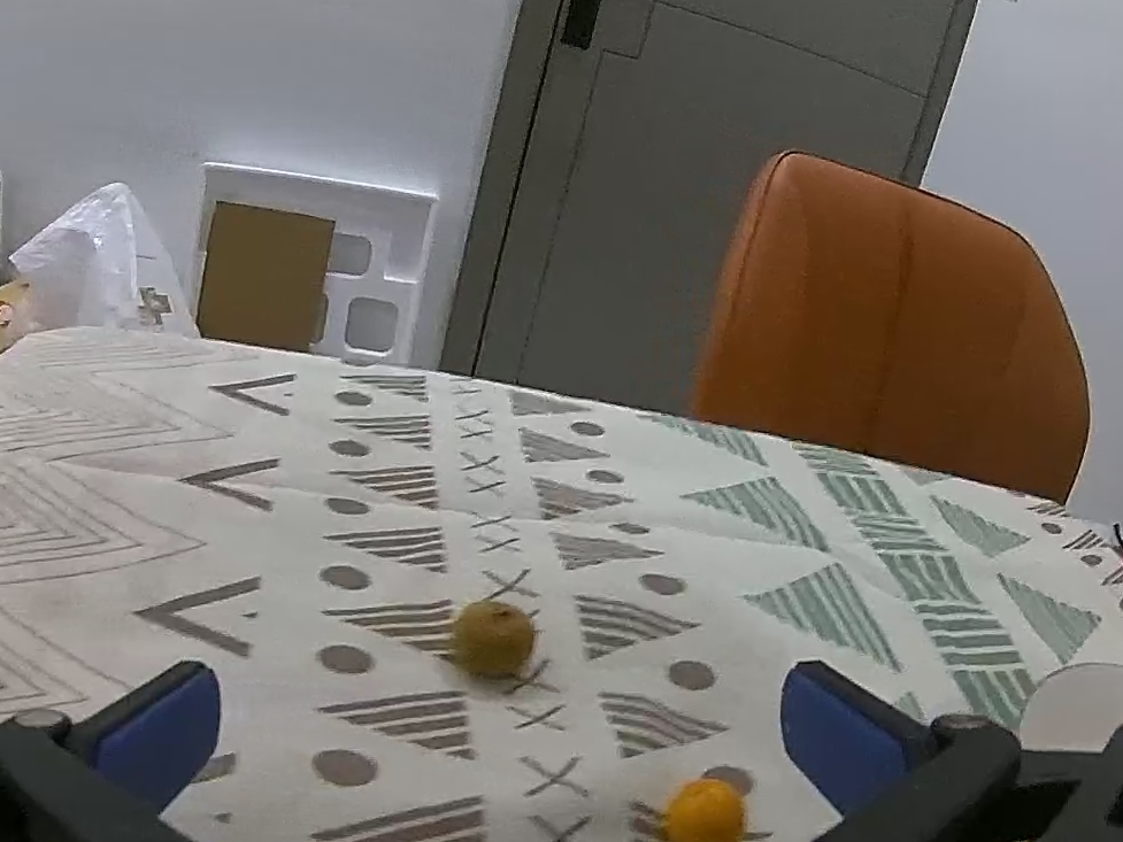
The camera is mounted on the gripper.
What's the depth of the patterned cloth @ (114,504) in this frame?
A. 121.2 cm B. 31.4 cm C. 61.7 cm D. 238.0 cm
B
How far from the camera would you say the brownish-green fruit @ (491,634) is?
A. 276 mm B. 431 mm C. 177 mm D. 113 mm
A
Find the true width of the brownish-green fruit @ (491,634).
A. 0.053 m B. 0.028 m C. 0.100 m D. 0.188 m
B
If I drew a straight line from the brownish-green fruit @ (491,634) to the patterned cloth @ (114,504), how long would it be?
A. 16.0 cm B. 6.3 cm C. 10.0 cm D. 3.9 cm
A
